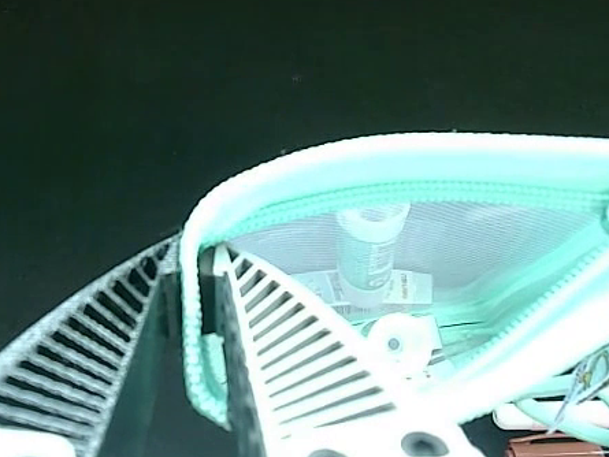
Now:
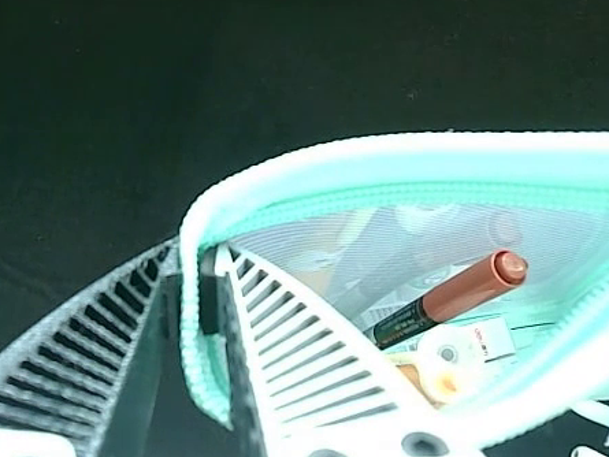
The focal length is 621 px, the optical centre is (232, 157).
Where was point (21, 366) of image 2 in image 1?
on the gripper
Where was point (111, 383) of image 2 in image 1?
on the gripper
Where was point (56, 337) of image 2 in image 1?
on the gripper
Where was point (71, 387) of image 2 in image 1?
on the gripper
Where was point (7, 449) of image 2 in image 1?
on the gripper
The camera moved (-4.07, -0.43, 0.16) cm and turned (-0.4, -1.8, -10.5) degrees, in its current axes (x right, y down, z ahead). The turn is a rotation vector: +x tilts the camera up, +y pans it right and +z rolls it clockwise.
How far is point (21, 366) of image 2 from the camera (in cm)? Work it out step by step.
Match in image 1: it moves with the camera, so can't triangulate
Estimated depth ≈ 9.2 cm
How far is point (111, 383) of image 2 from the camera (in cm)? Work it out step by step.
Match in image 1: it moves with the camera, so can't triangulate
Estimated depth ≈ 9.2 cm
